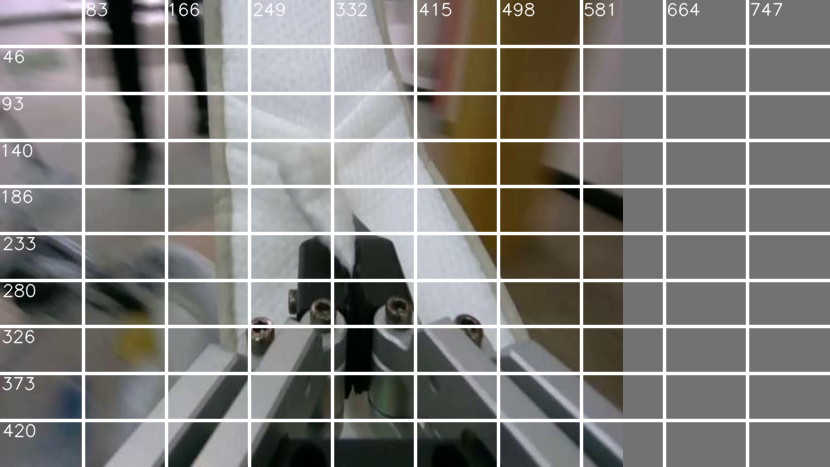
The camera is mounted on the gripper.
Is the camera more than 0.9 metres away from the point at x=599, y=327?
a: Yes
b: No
b
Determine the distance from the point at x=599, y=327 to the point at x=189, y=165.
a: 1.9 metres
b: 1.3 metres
b
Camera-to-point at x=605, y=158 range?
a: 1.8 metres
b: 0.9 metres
b
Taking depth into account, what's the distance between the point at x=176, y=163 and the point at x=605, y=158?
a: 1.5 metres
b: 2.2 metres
a
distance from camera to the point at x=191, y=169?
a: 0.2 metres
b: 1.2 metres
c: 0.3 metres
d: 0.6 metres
b
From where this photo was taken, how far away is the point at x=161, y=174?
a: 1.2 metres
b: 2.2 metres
a
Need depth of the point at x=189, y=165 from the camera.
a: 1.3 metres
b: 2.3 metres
a
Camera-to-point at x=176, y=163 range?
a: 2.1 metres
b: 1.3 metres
b
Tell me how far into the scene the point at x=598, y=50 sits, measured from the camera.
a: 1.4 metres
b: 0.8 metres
b
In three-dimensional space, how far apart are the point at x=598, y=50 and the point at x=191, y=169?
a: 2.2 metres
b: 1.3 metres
b
